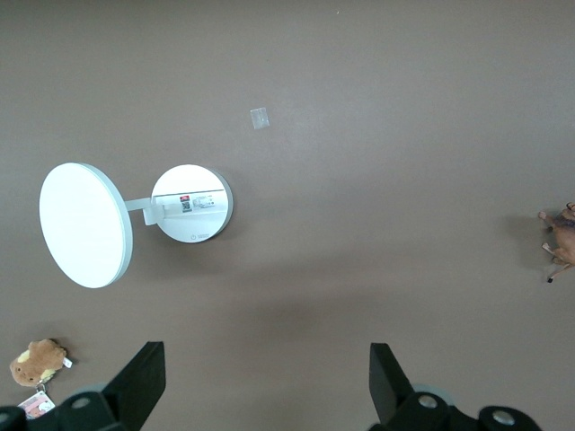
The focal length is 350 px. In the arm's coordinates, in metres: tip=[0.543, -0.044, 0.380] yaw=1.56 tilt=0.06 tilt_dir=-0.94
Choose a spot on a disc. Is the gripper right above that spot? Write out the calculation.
Disc: at (190, 205)
Spot straight below the gripper: (296, 228)
Gap right in the picture ≈ -0.158 m
Gap up in the picture ≈ 0.040 m
Picture right, in the arm's axes = (cos(yaw), sin(yaw)) = (cos(1.56), sin(1.56)) = (0.011, 1.000)
Picture up, in the arm's axes = (-sin(yaw), cos(yaw)) = (-1.000, 0.011)
Move = gap right * picture right + gap up * picture up = -0.158 * (0.011, 1.000) + 0.040 * (-1.000, 0.011) = (-0.042, -0.158) m
Target = tip + move = (0.543, -0.044) + (-0.042, -0.158) = (0.501, -0.202) m
Length of the move = sqrt((-0.042)^2 + (-0.158)^2) = 0.163 m
Lined up (within 0.02 m)? 0.163 >= 0.02, so no
